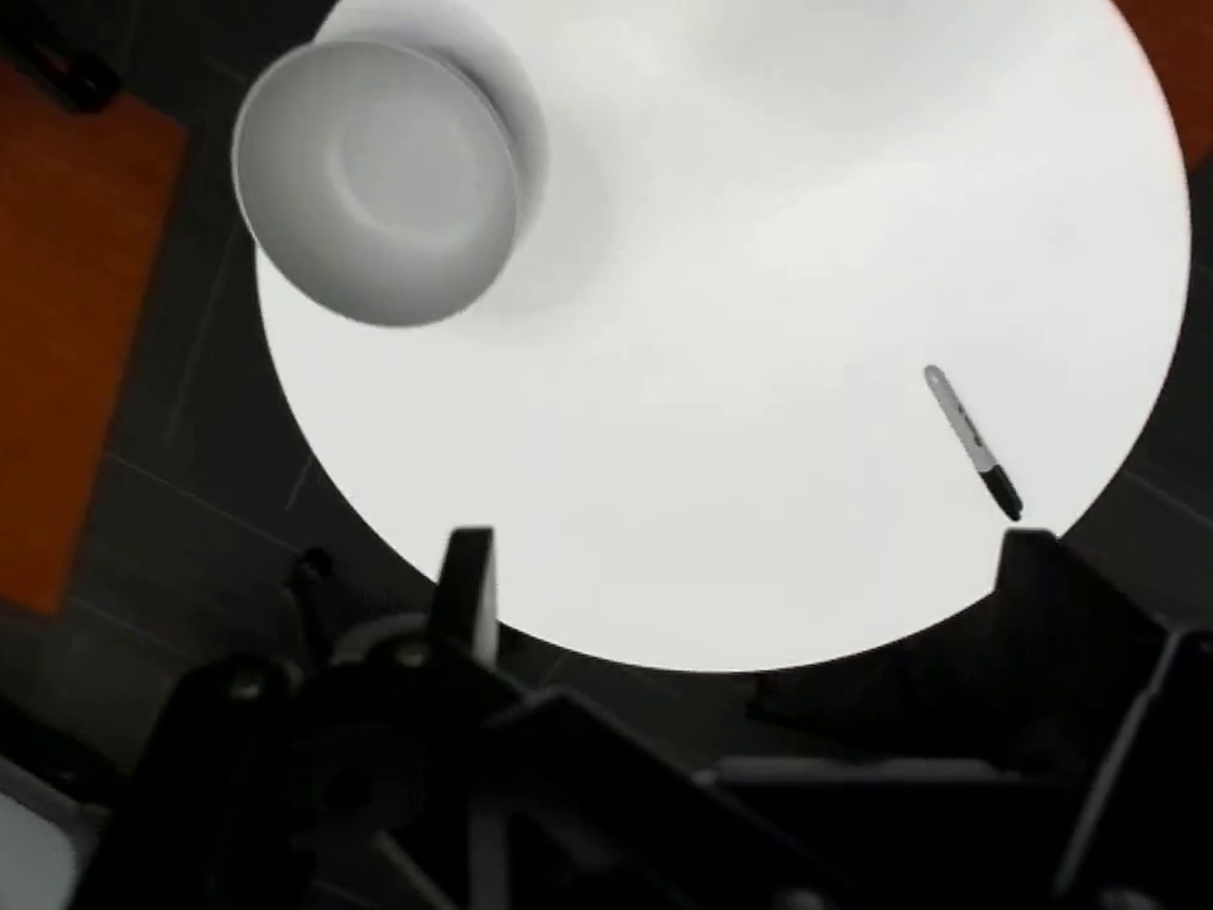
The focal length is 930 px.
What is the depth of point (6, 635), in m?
2.042
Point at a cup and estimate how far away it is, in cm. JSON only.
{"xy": [297, 190], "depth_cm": 57.7}
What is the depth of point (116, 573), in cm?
188.0
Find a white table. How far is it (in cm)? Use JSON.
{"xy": [714, 442], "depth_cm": 66.6}
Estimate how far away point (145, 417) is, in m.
1.625
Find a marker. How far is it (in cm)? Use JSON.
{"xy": [974, 439], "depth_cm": 62.6}
